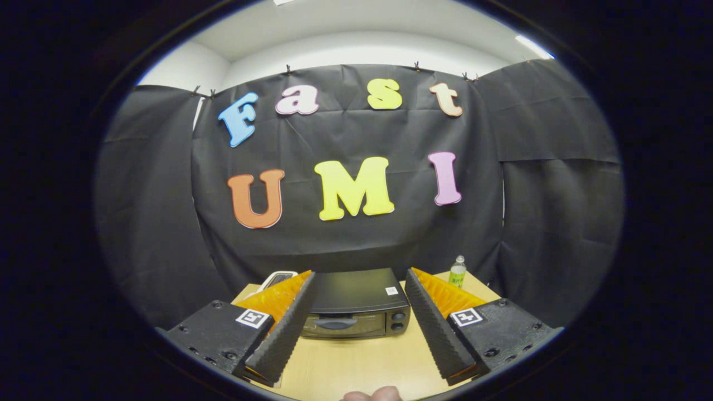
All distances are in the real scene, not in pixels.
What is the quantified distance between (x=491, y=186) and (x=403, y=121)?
25.87 inches

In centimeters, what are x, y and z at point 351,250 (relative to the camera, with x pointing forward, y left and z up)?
(81.2, 4.6, -25.6)

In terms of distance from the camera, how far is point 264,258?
29.93 inches

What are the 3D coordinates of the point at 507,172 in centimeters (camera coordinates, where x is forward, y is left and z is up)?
(78.2, -86.3, 20.9)

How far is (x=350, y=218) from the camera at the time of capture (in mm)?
819

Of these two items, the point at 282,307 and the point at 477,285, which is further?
the point at 477,285

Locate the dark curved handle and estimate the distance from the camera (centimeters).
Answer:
(335, 322), 34.1 centimeters

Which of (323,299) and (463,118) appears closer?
(323,299)

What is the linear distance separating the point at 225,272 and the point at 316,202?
71.7 cm

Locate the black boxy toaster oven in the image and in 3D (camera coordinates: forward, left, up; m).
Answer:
(356,304), at (0.399, 0.013, -0.304)

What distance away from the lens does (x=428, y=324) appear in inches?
3.06

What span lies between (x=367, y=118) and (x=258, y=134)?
57.7 cm

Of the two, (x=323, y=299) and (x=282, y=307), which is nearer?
(x=282, y=307)

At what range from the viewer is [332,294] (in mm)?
454

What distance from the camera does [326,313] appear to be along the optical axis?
1.181ft

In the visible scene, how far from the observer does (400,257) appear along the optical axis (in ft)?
2.752

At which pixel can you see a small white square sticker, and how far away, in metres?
(391,290), 0.456 metres

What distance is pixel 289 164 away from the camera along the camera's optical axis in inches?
30.88

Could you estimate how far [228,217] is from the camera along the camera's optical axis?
73.6 cm

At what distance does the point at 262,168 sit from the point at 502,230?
1426 mm

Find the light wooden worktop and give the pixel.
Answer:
(362, 365)
